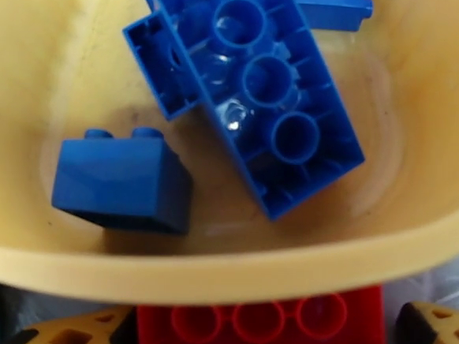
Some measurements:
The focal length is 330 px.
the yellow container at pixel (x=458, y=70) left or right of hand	right
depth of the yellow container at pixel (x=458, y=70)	79 millimeters
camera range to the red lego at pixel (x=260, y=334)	75 millimeters
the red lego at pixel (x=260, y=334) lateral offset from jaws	left: 6 millimeters
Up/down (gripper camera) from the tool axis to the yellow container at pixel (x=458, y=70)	up
